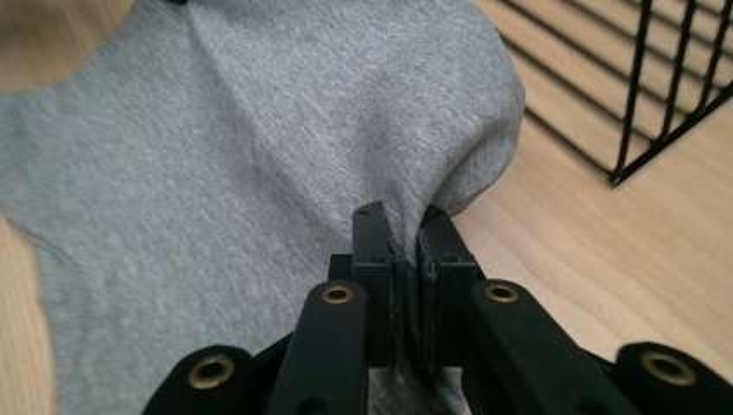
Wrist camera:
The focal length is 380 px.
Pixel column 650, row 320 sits 14 cm from the camera.
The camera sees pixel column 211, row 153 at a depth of 18 cm.
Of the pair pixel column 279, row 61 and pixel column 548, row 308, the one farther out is pixel column 279, row 61.
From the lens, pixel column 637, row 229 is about 16 cm away.
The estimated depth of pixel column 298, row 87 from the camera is 17 cm.
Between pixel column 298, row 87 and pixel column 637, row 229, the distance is 16 cm.
